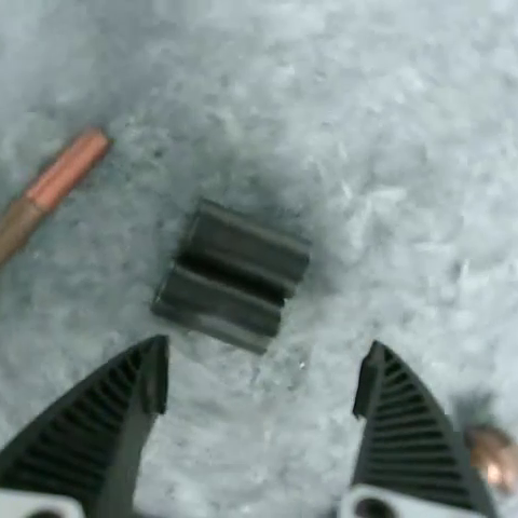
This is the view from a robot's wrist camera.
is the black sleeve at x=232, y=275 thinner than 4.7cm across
yes

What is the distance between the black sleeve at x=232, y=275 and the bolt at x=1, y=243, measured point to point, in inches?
approx. 2.5in

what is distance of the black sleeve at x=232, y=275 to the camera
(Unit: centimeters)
approx. 13.3cm

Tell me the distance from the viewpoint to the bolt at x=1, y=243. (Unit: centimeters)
approx. 13.0cm

